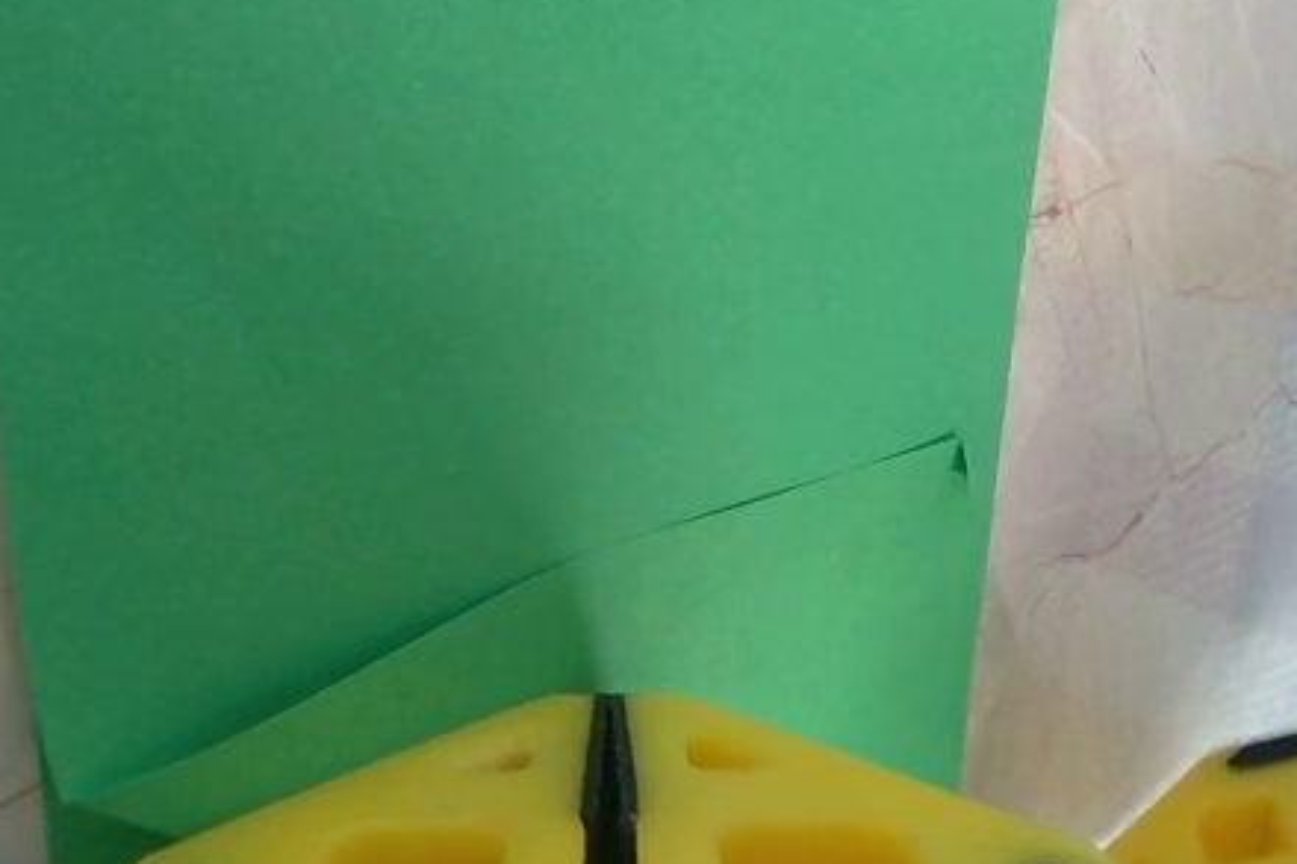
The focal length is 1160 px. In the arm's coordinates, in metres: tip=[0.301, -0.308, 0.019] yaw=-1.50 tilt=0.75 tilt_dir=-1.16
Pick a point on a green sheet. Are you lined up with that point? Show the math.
Green sheet: at (499, 16)
Going straight down, the gripper lands at: (591, 741)
Error right in the picture: about -0.009 m
Error up in the picture: about 0.057 m
Picture right, in the arm's axes = (cos(yaw), sin(yaw)) = (cos(-1.50), sin(-1.50)) = (0.071, -0.997)
Picture up, in the arm's axes = (-sin(yaw), cos(yaw)) = (0.997, 0.071)
Move = error right * picture right + error up * picture up = -0.009 * (0.071, -0.997) + 0.057 * (0.997, 0.071) = (0.056, 0.013) m
Target = tip + move = (0.301, -0.308) + (0.056, 0.013) = (0.357, -0.295) m
Length of the move = sqrt(0.056^2 + 0.013^2) = 0.057 m
Lined up (within 0.02 m)? 0.057 >= 0.02, so no
